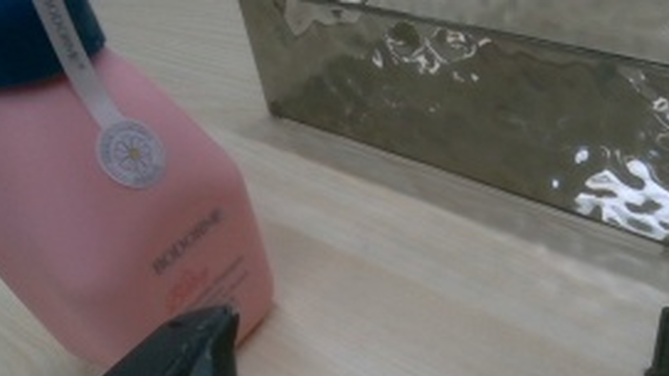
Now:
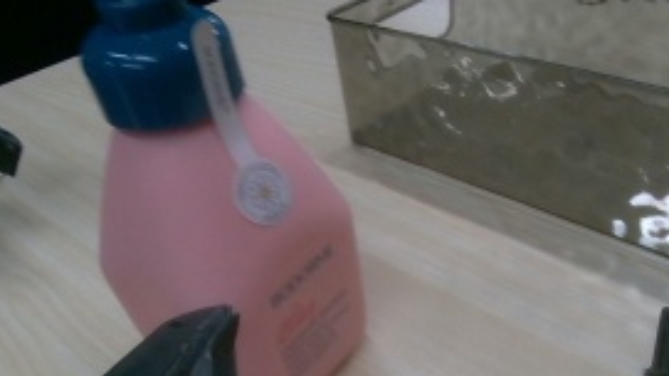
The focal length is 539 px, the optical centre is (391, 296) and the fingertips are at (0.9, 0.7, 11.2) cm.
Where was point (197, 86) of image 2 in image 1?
[43, 38]
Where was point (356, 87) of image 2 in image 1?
[268, 57]
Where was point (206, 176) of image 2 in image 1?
[65, 138]
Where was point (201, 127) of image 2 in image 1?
[54, 84]
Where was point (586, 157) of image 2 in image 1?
[495, 118]
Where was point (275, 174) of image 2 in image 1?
[144, 134]
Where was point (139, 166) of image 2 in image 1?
out of view
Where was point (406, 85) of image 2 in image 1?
[316, 52]
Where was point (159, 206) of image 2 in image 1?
[17, 170]
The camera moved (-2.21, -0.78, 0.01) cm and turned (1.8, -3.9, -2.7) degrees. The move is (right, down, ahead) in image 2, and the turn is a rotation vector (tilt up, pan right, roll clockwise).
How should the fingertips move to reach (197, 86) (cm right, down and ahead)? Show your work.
Match in image 1: (43, 38)
Lens distortion: small
Corrected for the turn = (43, 38) rotated by (-1.8, 3.9, 2.7) degrees = (109, 54)
Parallax in x = 109 - 197 = -88 px
Pixels from centre = 109 - 391 = -282 px
Depth = (focal length · move right - pixels from centre · move ahead) / parallax = (539 · (-2.21) - (-282) · 0.01) / (-88) = (-1191.19 - (-2.82)) / (-88) = -1188.37 / (-88) = 13.5 cm
Right of the camera = (x - centre x) · depth / focal length = (197 - 391) · 13.5 / 539 = -4.9 cm
Down from the camera = (y - centre y) · depth / focal length = (86 - 296) · 13.5 / 539 = -5.3 cm
Offset = (right, down, depth) - fingertips = (-4.9, -5.3, 13.5) - (0.9, 0.7, 11.2) = (-5.8, -6.0, 2.3) cm
Would the fingertips close on that exact spot? no
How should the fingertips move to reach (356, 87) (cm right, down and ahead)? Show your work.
Match in image 1: (268, 57)
Lens distortion: small
Corrected for the turn = (268, 57) rotated by (-1.8, 3.9, 2.7) degrees = (318, 75)
Parallax in x = 318 - 356 = -38 px
Pixels from centre = 318 - 391 = -73 px
Depth = (focal length · move right - pixels from centre · move ahead) / parallax = (539 · (-2.21) - (-73) · 0.01) / (-38) = (-1191.19 - (-0.73)) / (-38) = -1190.46 / (-38) = 31.3 cm
Right of the camera = (x - centre x) · depth / focal length = (356 - 391) · 31.3 / 539 = -2.0 cm
Down from the camera = (y - centre y) · depth / focal length = (87 - 296) · 31.3 / 539 = -12.1 cm
Offset = (right, down, depth) - fingertips = (-2.0, -12.1, 31.3) - (0.9, 0.7, 11.2) = (-2.9, -12.8, 20.1) cm
Would the fingertips close on that exact spot? no
